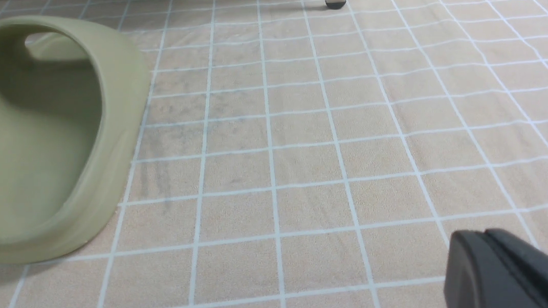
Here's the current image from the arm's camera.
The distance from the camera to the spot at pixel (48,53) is 41.2 centimeters.
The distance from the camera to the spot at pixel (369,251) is 26.4 centimeters.
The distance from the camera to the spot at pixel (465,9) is 47.1 centimeters.
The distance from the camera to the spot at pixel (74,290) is 26.2 centimeters.
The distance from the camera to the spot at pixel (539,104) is 34.8 centimeters.
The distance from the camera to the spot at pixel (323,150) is 33.0 centimeters.
